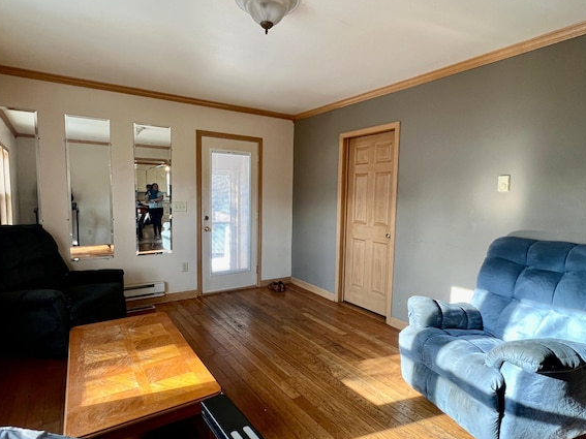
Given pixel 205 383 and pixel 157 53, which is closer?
pixel 205 383

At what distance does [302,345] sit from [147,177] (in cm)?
253

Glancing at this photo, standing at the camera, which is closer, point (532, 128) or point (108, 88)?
point (532, 128)

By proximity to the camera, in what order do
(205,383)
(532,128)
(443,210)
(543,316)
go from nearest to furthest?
(205,383), (543,316), (532,128), (443,210)

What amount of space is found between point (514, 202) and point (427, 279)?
101 cm

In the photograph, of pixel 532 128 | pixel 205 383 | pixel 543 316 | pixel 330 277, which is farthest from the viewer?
pixel 330 277

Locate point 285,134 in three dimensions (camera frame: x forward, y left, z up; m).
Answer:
(4.90, 0.11, 1.22)

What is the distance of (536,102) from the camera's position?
8.07 ft

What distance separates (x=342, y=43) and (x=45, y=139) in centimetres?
294

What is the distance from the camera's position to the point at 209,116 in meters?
4.22

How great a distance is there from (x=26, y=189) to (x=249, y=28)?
2666 millimetres

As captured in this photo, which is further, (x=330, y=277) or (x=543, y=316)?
(x=330, y=277)

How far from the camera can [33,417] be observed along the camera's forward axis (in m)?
1.95

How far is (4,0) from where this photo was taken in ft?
6.47

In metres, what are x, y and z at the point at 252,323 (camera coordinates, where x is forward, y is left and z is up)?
(3.46, 0.42, -1.08)

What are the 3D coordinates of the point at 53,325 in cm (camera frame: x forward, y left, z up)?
(258, 187, -83)

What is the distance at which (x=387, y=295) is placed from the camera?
11.8ft

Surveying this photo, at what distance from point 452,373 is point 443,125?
6.88 ft

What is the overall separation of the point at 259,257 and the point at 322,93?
7.60 feet

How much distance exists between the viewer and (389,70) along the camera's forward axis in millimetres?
3073

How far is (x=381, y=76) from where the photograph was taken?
324 cm

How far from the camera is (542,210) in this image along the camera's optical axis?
2431 mm

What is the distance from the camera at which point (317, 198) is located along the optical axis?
14.9ft
